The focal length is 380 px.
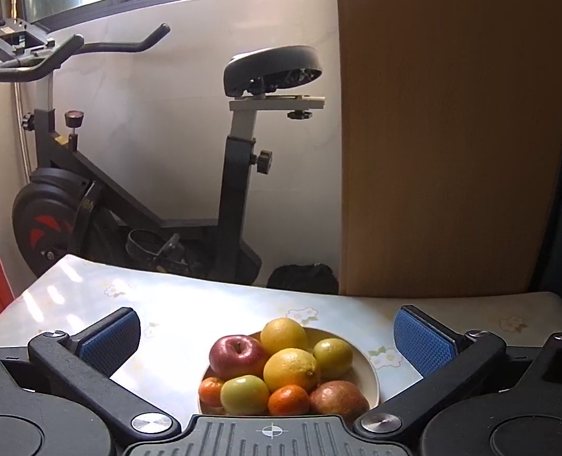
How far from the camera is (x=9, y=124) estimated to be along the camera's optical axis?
45.36 inches

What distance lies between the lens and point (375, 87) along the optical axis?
0.441 metres

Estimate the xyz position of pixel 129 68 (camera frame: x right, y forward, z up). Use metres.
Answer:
(-0.473, 1.087, 0.501)

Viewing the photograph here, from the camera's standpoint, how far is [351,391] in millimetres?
348

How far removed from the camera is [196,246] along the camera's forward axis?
1.011 meters

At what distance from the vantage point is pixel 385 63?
0.422 meters

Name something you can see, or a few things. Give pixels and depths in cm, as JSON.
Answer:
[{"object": "red apple", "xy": [234, 355], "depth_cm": 40.1}, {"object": "green apple", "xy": [244, 393], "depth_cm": 34.7}, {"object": "brownish fruit", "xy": [338, 398], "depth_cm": 33.8}, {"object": "wooden panel", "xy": [442, 88], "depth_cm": 42.2}, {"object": "table", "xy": [180, 312], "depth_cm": 55.6}, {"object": "exercise bike", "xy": [235, 188], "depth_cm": 90.3}]

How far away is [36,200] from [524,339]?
1.241 m

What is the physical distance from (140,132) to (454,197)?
1024 millimetres

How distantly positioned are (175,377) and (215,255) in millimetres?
580

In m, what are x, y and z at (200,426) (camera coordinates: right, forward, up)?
(-0.013, 0.058, -0.033)

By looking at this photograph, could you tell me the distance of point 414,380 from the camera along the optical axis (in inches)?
16.43

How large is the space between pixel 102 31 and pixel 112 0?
16.9cm

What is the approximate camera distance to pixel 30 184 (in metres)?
1.010

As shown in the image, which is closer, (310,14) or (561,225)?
(561,225)

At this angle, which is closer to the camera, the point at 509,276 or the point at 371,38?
the point at 371,38

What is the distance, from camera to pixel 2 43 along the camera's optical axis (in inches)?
29.13
